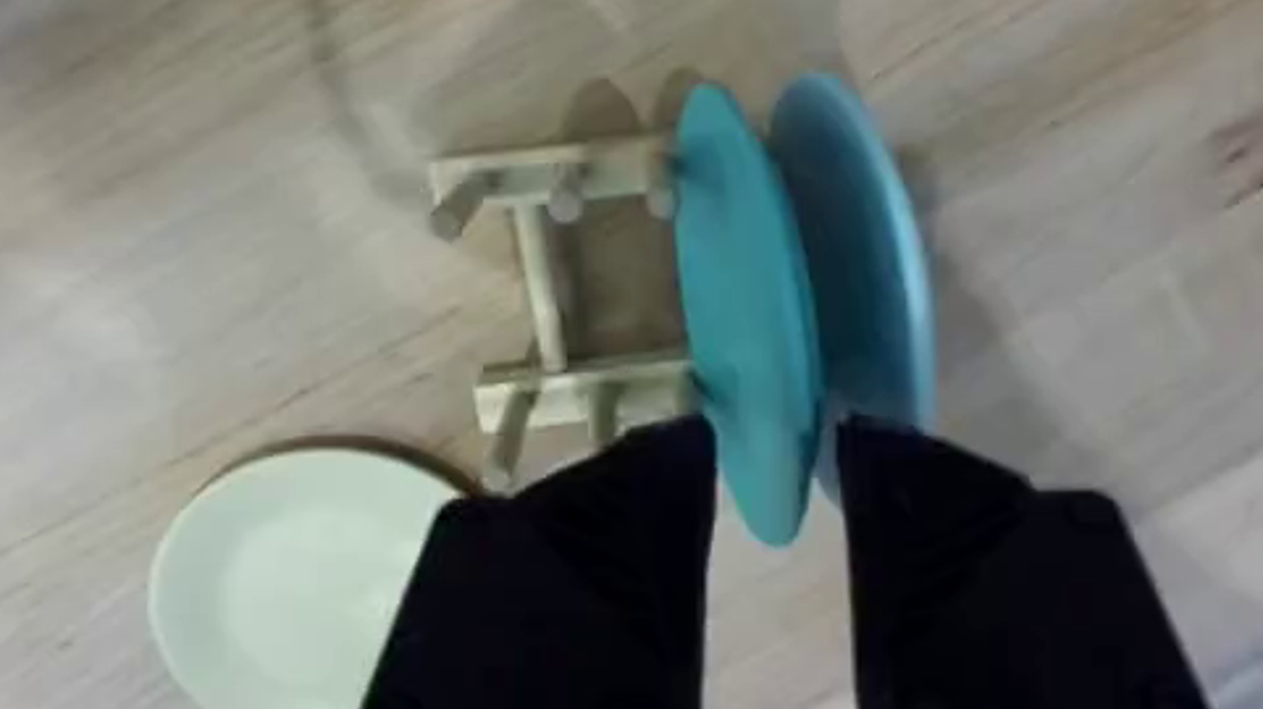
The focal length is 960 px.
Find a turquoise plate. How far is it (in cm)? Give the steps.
Position in the image: (744, 342)
Endpoints: (713, 84), (784, 546)
Apparent span = √((784 − 713)² + (546 − 84)²) = 467 px
Physical span ≈ 10.9 cm
Depth = focal length × physical span ÷ apparent span = 960 × 10.9 ÷ 467 = 22.4 cm
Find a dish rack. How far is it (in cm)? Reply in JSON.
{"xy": [542, 287], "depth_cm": 28.5}
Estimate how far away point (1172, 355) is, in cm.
33.3
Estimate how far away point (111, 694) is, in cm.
32.0
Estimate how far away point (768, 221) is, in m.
0.197
